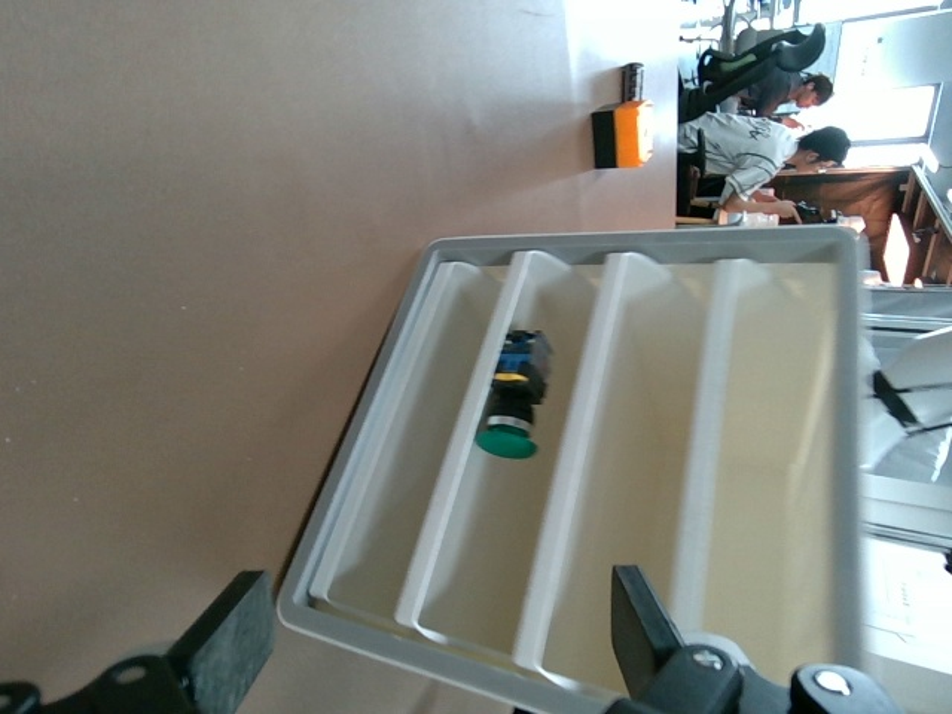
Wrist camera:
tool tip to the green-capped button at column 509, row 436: 7.6 in
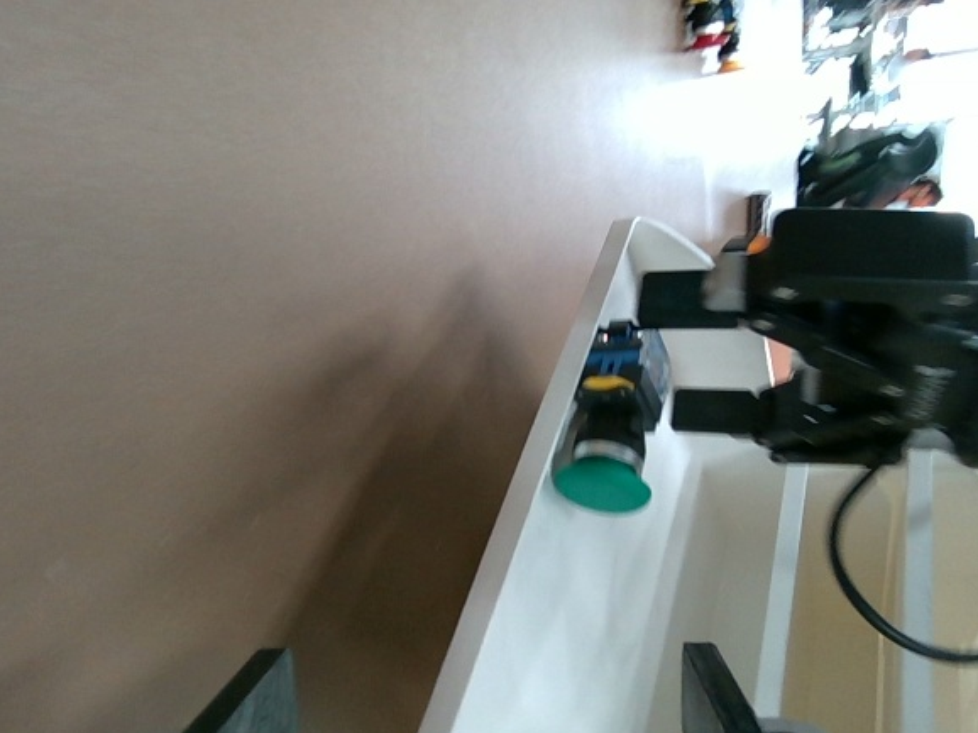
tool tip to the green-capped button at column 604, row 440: 4.3 in
